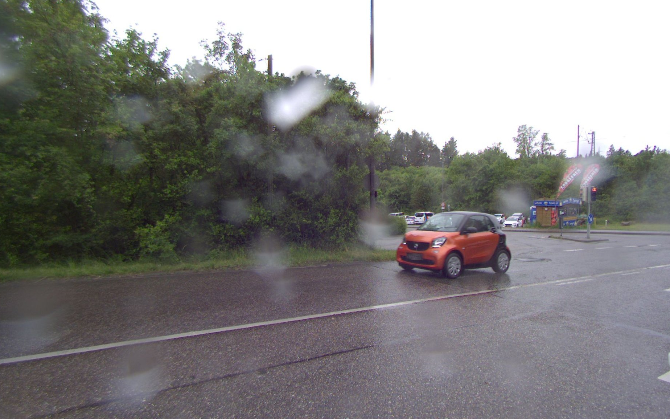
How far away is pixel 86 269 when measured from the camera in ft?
24.5

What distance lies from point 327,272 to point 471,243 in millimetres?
4754

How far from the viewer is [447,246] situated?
8.88 metres

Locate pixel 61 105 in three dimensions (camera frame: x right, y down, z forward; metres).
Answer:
(-6.29, -2.30, 8.32)

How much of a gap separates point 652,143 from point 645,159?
247 cm

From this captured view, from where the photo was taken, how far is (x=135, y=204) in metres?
9.90

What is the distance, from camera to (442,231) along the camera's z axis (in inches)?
358

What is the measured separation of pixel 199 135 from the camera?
12116mm

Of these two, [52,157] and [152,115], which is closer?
[52,157]

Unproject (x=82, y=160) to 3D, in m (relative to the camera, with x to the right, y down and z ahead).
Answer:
(-6.86, -1.28, 9.80)

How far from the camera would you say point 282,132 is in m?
13.9

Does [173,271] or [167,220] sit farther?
[167,220]

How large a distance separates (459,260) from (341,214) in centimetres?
447

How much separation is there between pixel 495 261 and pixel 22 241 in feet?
36.4

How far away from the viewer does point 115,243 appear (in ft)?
32.6

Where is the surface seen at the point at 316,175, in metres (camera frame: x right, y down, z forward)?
(-0.63, -1.13, 12.25)

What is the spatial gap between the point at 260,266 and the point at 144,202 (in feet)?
12.0

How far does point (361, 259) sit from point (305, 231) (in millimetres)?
2212

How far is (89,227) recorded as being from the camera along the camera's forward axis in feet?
27.7

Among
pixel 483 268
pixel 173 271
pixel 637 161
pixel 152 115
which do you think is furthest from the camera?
pixel 637 161

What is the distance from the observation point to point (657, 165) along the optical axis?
178 feet

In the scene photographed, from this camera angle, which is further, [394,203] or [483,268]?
[394,203]

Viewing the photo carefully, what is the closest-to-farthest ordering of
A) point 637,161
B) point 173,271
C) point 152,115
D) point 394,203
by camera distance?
point 173,271 < point 152,115 < point 637,161 < point 394,203
